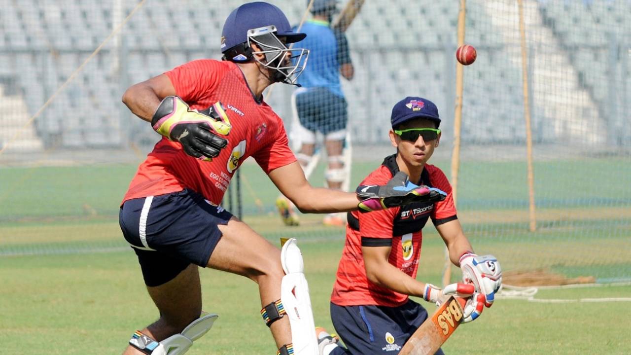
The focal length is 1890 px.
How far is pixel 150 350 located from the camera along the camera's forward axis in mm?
10477

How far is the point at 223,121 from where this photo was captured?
8.60 metres

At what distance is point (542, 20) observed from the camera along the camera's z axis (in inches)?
877

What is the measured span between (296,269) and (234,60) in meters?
1.52

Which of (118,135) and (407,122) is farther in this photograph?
(118,135)

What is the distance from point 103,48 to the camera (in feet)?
104

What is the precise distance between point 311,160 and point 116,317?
12.3m

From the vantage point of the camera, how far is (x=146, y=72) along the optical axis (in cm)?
3222

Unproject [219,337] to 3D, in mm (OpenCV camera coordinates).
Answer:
(-701, 1167, 13742)

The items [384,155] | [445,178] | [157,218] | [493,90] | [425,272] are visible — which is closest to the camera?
[157,218]

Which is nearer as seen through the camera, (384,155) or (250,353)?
(250,353)

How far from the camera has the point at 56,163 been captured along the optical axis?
3319cm

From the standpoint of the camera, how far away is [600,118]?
23562mm

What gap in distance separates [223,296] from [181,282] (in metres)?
7.15

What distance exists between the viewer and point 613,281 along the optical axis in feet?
60.3

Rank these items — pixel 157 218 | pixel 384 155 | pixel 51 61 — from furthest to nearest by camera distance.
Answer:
pixel 384 155 > pixel 51 61 > pixel 157 218

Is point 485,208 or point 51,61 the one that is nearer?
point 485,208

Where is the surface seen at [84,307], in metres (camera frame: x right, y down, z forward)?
(-1.99, 1.12, 16.23)

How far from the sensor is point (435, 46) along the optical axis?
35.8 meters

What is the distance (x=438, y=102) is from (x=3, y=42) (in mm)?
11329

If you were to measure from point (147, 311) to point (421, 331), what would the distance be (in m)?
6.04

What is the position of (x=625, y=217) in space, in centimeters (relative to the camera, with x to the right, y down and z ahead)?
(368, 48, 2239)

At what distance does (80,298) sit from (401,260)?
6.78 meters
